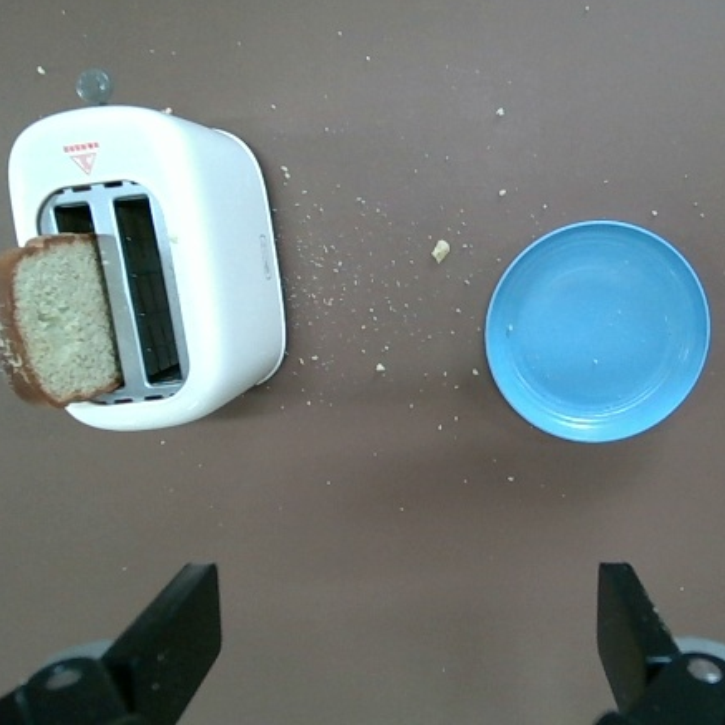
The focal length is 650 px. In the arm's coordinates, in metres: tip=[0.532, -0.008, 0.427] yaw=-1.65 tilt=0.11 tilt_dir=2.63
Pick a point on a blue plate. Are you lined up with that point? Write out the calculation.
Blue plate: pixel (599, 327)
Where the gripper would land: (461, 315)
Gap right in the picture ≈ 0.124 m
Gap up in the picture ≈ -0.012 m
Picture right, in the arm's axes = (cos(yaw), sin(yaw)) = (cos(-1.65), sin(-1.65)) = (-0.079, -0.997)
Picture up, in the arm's axes = (-sin(yaw), cos(yaw)) = (0.997, -0.079)
Move = gap right * picture right + gap up * picture up = 0.124 * (-0.079, -0.997) + (-0.012) * (0.997, -0.079) = (-0.022, -0.123) m
Goal = tip + move = (0.532, -0.008) + (-0.022, -0.123) = (0.510, -0.131) m
Distance to move = sqrt((-0.022)^2 + (-0.123)^2) = 0.125 m
Lined up (within 0.02 m)? 0.125 >= 0.02, so no
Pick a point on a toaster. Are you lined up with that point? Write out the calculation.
Toaster: pixel (168, 189)
Where the gripper would land: (461, 315)
Gap right in the picture ≈ -0.186 m
Gap up in the picture ≈ 0.110 m
Picture right, in the arm's axes = (cos(yaw), sin(yaw)) = (cos(-1.65), sin(-1.65)) = (-0.079, -0.997)
Picture up, in the arm's axes = (-sin(yaw), cos(yaw)) = (0.997, -0.079)
Move = gap right * picture right + gap up * picture up = -0.186 * (-0.079, -0.997) + 0.110 * (0.997, -0.079) = (0.124, 0.177) m
Goal = tip + move = (0.532, -0.008) + (0.124, 0.177) = (0.656, 0.169) m
Distance to move = sqrt(0.124^2 + 0.177^2) = 0.216 m
Lined up (within 0.02 m)? 0.216 >= 0.02, so no
